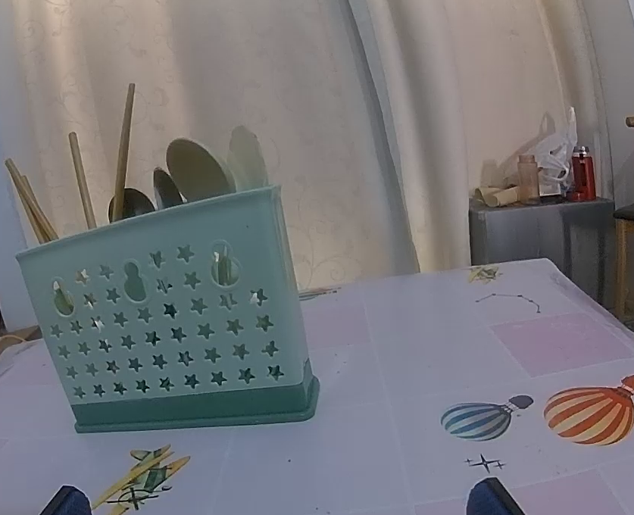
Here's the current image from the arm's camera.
- Looking at this photo, is the spot at pixel <394, 366> or the spot at pixel <149, 88> farther from where the picture was taken?
A: the spot at pixel <394, 366>
B: the spot at pixel <149, 88>
- B
- quick check: the spot at pixel <129, 211> or the spot at pixel <200, 116> closer to cam?
A: the spot at pixel <200, 116>
B: the spot at pixel <129, 211>
- B
- Depth of the spot at pixel <1, 281> from the viewer?
A: 2.60 m
B: 5.46 m
C: 1.24 m
- C
- Give the 3D distance separating the spot at pixel <1, 281> and the spot at pixel <149, 88>.
A: 1.14 m
B: 0.53 m
C: 0.77 m
D: 0.36 m
- C
- How far is the spot at pixel <563, 76> from me, looking through this camera?
A: 5.76 m
B: 1.54 m
C: 2.98 m
- B
- What's the distance from my viewpoint to the spot at pixel <351, 30>?
A: 2.03 m
B: 1.41 m
- B
